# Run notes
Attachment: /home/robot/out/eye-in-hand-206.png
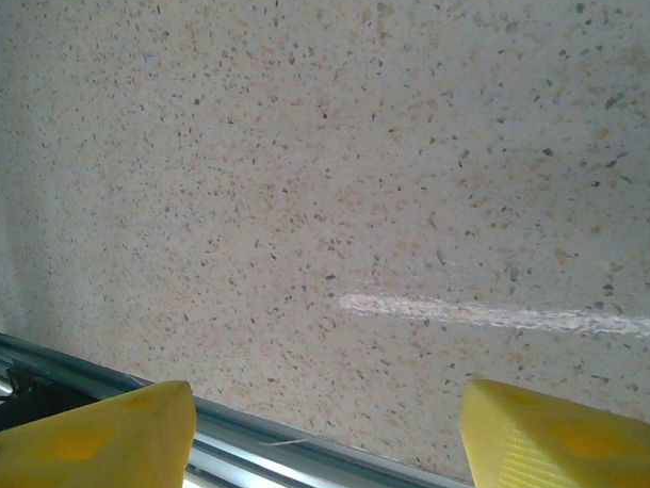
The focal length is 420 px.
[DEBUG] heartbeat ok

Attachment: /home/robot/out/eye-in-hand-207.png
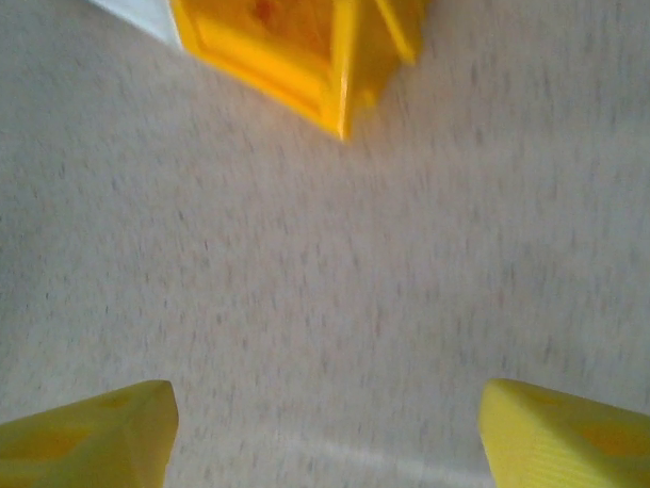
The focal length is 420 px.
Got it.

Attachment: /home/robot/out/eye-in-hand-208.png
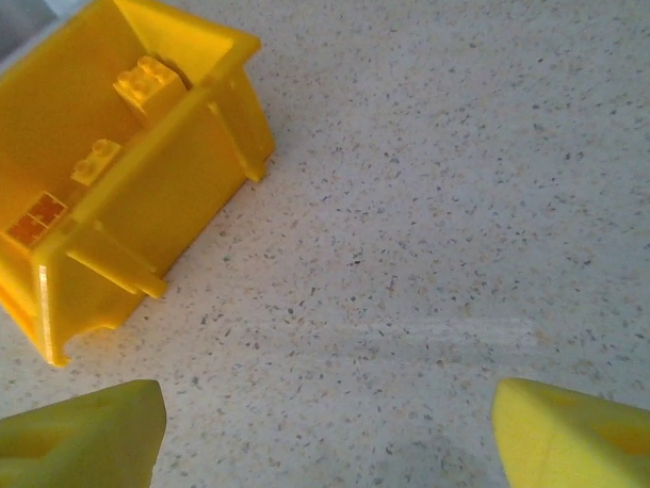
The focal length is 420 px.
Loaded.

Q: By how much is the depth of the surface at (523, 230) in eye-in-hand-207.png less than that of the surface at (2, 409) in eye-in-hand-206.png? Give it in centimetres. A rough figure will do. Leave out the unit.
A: 23
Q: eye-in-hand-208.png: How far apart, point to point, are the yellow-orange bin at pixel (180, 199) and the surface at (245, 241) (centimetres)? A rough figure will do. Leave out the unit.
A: 5
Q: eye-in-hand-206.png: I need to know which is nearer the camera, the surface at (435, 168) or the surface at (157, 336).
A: surface at (435, 168)
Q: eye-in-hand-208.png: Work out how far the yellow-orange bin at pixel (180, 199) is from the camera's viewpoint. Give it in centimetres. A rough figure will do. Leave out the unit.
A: 21
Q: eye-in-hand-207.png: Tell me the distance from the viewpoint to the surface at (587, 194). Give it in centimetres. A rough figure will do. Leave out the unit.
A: 18
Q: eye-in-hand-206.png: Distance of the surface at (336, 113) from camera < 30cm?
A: yep
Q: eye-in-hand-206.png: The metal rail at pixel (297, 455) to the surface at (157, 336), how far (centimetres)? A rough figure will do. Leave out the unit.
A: 13
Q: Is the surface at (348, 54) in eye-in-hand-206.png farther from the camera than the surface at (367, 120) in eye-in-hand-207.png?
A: nope
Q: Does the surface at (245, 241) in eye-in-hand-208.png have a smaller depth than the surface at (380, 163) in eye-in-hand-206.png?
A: nope
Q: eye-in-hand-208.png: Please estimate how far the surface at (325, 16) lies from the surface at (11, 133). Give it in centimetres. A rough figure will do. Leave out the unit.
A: 23
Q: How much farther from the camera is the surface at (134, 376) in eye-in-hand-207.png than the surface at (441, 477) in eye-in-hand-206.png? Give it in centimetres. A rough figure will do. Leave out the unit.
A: 9
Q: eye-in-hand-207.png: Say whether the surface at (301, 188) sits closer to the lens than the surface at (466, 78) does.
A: nope
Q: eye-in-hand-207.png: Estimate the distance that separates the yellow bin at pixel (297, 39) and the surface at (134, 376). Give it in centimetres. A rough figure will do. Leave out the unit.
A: 24
